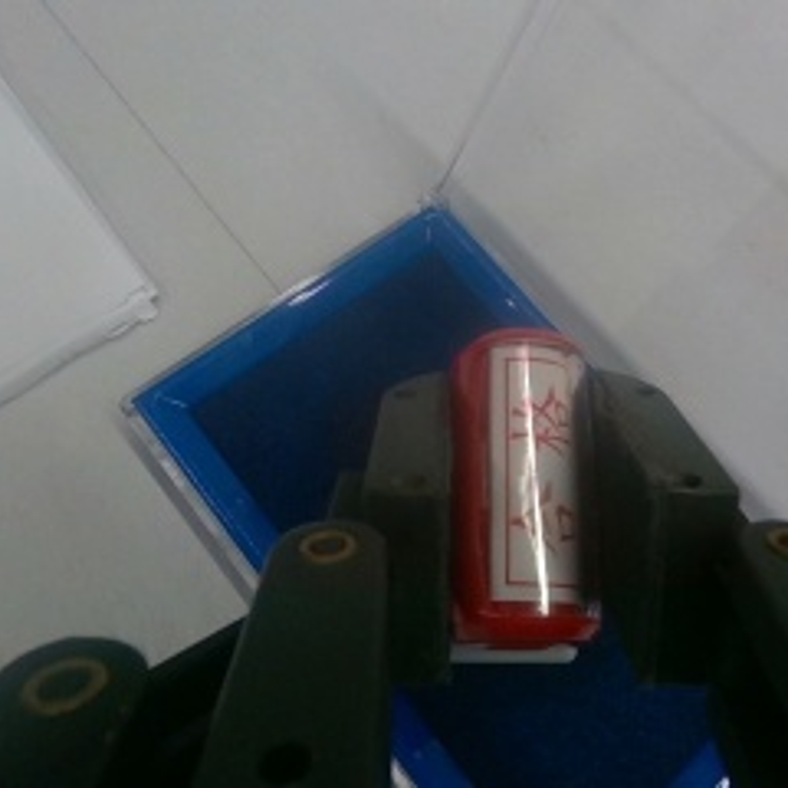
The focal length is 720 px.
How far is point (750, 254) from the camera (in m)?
0.20
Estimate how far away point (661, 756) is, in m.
0.13
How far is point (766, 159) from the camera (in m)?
0.21
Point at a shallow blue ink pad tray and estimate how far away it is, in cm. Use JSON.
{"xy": [251, 418], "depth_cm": 14.7}
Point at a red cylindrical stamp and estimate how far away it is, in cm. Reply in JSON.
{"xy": [526, 609], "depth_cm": 8.5}
